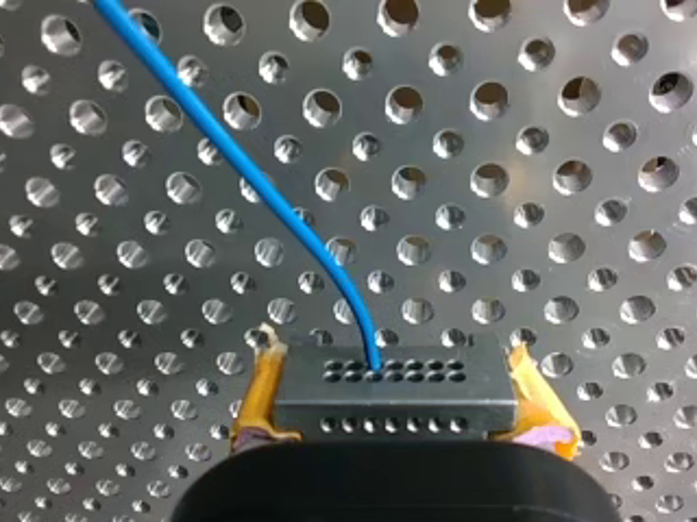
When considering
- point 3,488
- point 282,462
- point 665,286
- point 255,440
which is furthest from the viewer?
point 3,488

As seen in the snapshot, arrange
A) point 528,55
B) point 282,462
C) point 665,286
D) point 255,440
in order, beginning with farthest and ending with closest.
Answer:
point 665,286 → point 528,55 → point 255,440 → point 282,462

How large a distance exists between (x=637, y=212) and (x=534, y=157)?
0.030 m

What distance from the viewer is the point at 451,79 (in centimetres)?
15.2

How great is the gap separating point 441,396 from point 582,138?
80 mm

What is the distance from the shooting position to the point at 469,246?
0.174 meters

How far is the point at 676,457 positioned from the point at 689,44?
0.133 meters

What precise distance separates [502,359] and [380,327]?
0.252 ft

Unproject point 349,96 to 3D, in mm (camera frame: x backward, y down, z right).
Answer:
(-158, -39, 0)

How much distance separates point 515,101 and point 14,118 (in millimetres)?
128

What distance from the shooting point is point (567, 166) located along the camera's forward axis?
0.541ft

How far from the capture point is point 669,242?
16.5cm

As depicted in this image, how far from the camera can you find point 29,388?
8.99 inches

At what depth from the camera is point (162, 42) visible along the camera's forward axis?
0.158 meters

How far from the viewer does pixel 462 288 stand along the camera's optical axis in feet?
0.596

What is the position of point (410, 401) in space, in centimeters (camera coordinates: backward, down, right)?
(-10.8, 2.3, 1.0)

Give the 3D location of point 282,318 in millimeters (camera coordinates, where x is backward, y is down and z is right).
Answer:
(-198, 17, -20)

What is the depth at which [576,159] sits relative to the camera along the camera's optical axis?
0.516ft

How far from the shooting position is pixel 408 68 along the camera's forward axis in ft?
0.500

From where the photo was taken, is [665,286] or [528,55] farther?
[665,286]

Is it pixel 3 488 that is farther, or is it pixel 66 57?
pixel 3 488

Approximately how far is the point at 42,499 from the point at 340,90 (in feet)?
0.681
